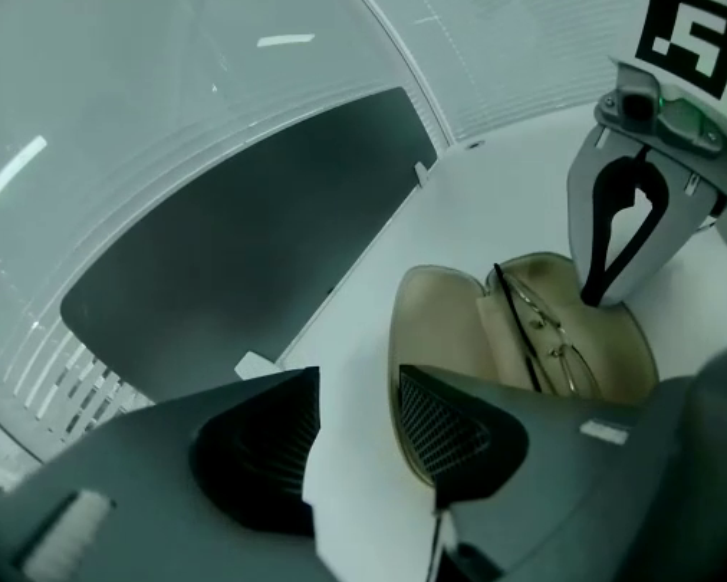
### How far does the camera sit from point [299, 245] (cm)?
29.2

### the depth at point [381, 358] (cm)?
22.7

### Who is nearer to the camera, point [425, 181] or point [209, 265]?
point [209, 265]

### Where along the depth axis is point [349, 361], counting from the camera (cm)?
24.4

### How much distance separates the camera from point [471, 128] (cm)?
59.6

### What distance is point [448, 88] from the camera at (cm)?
51.9

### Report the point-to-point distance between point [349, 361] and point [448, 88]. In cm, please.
86.5

